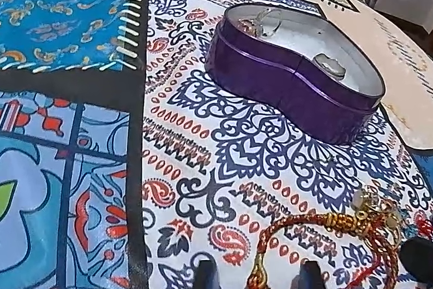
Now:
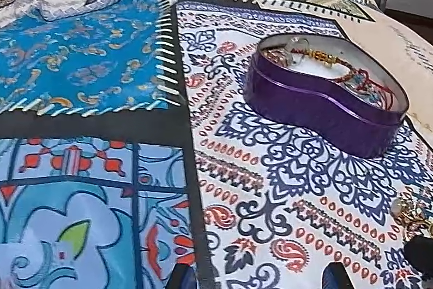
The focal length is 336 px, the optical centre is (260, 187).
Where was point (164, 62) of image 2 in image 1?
[128, 23]
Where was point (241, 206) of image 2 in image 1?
[182, 183]
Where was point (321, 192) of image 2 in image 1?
[275, 175]
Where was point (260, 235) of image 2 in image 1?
[199, 218]
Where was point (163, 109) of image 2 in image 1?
[117, 71]
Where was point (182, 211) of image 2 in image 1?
[119, 180]
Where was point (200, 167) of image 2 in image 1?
[146, 136]
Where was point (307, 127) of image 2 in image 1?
[269, 104]
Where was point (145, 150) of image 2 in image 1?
[90, 112]
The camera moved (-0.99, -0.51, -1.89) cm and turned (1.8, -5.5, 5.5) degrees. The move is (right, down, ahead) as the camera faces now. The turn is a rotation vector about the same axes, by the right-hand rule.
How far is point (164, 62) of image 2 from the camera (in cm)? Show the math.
Match in image 1: (128, 23)
Lens distortion: too large to triangulate
Estimated depth: about 22.5 cm
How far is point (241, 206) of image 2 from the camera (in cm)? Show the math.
Match in image 1: (182, 183)
Lens distortion: small
Without the rotation = (182, 183) rotated by (-1.8, 5.5, -5.5) degrees = (216, 199)
Disparity in x = 216 - 241 = -25 px
Pixels from centre = 216 - 260 = -44 px
Depth = (focal length * move right - pixels from centre * move ahead) / disparity = (336 * (-0.99) - (-44) * (-1.89)) / (-25) = (-332.64 - 83.16) / (-25) = -415.8 / (-25) = 16.6 cm
